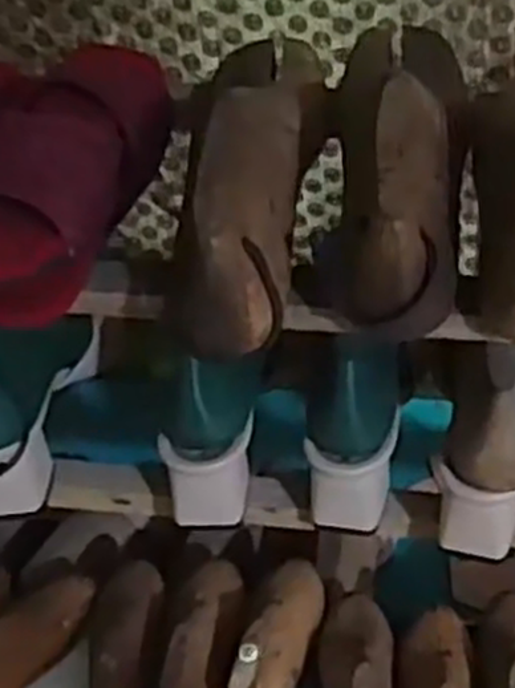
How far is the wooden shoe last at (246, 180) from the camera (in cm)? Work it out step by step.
Edges: (272, 41), (226, 358)
Actual size ≈ 17.8 cm
Apparent size = √((272 − 226)² + (358 − 41)²) = 320 px
Focal length ≈ 1000 px
Depth = focal length × actual size / apparent size = 1000 × 17.8 / 320 = 55.6 cm
